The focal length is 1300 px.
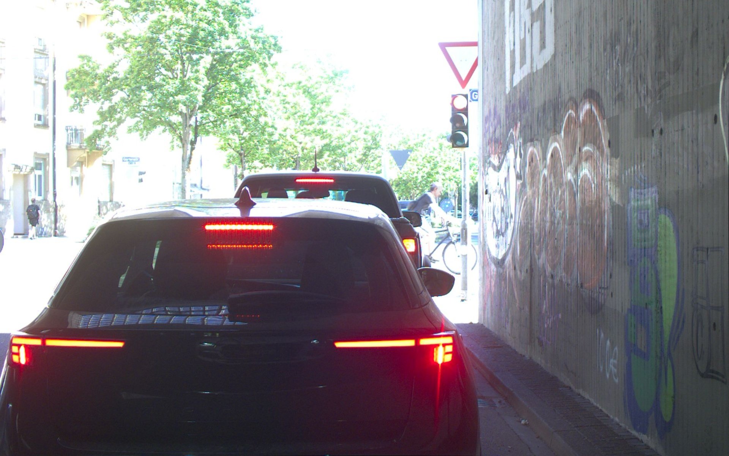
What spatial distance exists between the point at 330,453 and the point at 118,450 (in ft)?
2.28

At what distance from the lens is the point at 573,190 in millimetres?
10240

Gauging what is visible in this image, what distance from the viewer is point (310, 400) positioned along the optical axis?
170 inches

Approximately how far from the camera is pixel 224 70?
59255mm

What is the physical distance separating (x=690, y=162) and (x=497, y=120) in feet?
27.5

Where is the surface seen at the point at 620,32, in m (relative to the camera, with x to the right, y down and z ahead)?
(1.72, -1.26, 8.65)

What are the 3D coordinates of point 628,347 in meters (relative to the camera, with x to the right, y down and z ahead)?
(1.70, 0.79, 8.33)

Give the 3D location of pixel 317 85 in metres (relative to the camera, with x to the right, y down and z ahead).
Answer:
(-2.69, -8.20, 78.03)

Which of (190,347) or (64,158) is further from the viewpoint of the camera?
(64,158)

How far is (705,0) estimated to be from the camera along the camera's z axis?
21.7ft

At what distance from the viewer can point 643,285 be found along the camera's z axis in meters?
7.96

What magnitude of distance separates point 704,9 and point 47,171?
54.5 metres

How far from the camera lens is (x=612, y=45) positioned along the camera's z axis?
8.82 m

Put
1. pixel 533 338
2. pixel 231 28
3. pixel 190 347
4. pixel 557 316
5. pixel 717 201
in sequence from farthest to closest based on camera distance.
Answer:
1. pixel 231 28
2. pixel 533 338
3. pixel 557 316
4. pixel 717 201
5. pixel 190 347

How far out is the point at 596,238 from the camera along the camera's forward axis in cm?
942

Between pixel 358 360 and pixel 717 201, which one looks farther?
pixel 717 201

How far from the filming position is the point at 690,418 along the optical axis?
6.91m

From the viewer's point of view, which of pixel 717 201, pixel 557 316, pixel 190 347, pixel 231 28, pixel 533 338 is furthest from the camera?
pixel 231 28

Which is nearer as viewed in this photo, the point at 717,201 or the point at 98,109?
the point at 717,201

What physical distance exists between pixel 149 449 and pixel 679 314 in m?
3.69

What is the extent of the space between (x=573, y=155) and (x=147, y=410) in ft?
21.8

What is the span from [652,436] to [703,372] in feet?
4.03

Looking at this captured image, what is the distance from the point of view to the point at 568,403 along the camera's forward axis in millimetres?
9575
